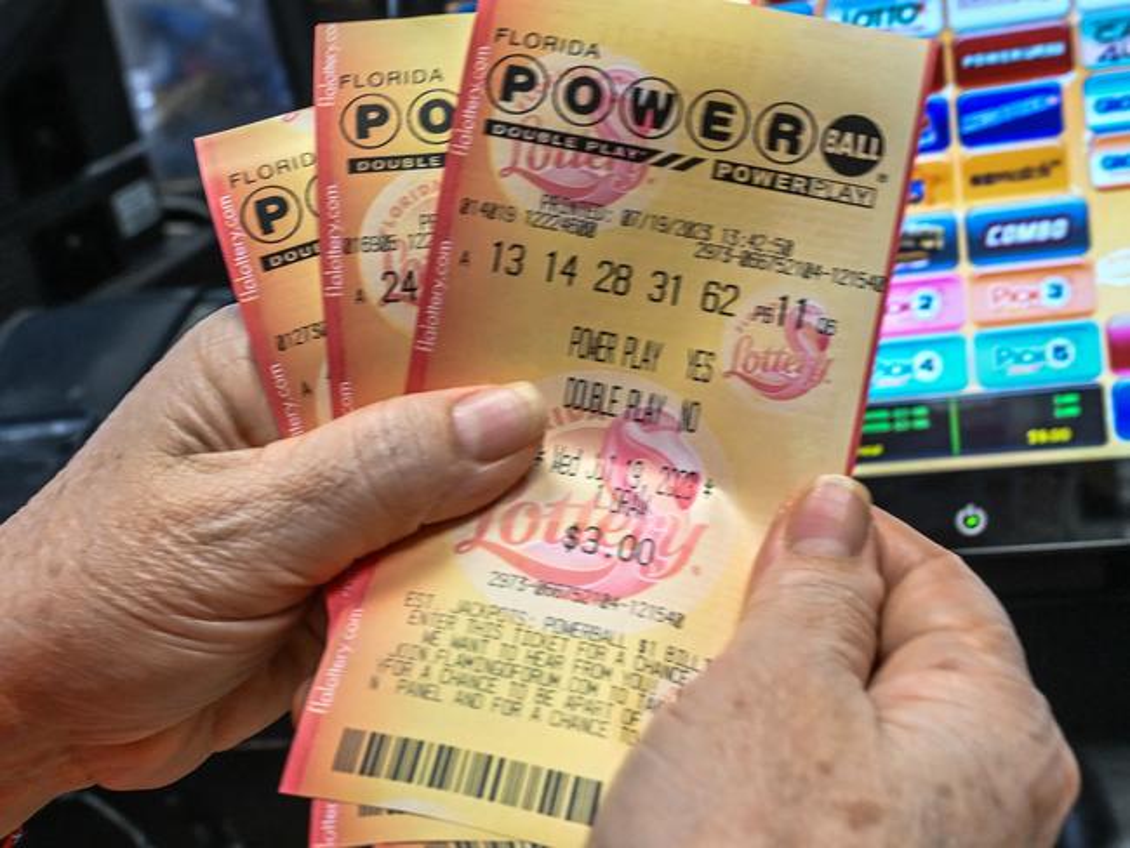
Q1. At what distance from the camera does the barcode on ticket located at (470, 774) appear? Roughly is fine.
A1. 32 cm

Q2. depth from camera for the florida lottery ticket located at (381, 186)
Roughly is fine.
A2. 35 cm

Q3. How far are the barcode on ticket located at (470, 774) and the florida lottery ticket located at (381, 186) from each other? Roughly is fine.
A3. 11 cm

